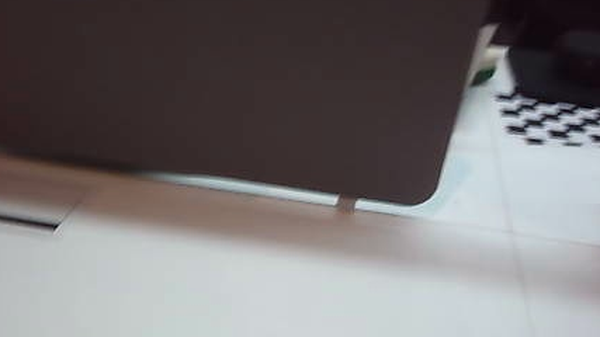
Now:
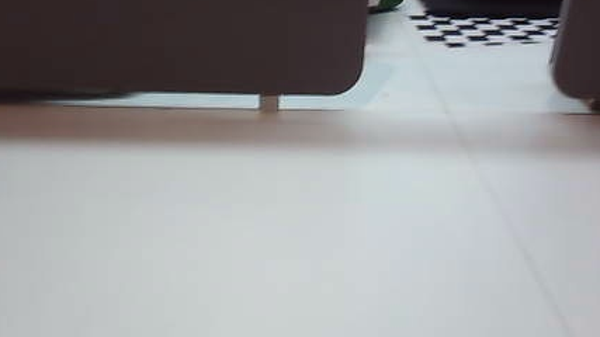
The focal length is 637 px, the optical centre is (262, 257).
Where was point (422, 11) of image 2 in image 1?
[511, 88]
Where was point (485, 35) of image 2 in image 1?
[566, 131]
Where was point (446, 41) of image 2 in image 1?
[526, 135]
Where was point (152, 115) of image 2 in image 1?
[240, 203]
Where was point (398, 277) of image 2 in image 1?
out of view
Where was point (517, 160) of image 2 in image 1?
[567, 304]
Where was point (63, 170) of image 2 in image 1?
[160, 262]
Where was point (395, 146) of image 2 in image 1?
[455, 271]
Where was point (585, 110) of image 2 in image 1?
out of view
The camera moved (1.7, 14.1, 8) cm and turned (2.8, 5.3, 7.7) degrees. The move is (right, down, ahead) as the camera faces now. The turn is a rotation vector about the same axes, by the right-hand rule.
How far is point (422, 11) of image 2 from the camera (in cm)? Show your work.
In image 1: (511, 88)
Lens distortion: small
Corrected for the turn = (511, 88) rotated by (-2.8, -5.3, -7.7) degrees = (421, 99)
Shift in y = 99 - 11 = 88 px
Pixels from centre = 99 - 257 = -158 px
Depth = (focal length × move down - pixels from centre × move ahead) / shift = (637 × 14.1 - (-158) × 8) / 88 = (8981.7 - (-1264)) / 88 = 10245.7 / 88 = 116.4 cm
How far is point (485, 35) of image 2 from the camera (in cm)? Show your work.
In image 1: (566, 131)
Lens distortion: small
Corrected for the turn = (566, 131) rotated by (-2.8, -5.3, -7.7) degrees = (478, 133)
Shift in y = 133 - 35 = 98 px
Pixels from centre = 133 - 257 = -124 px
Depth = (focal length × move down - pixels from centre × move ahead) / shift = (637 × 14.1 - (-124) × 8) / 98 = (8981.7 - (-992)) / 98 = 9973.7 / 98 = 101.8 cm
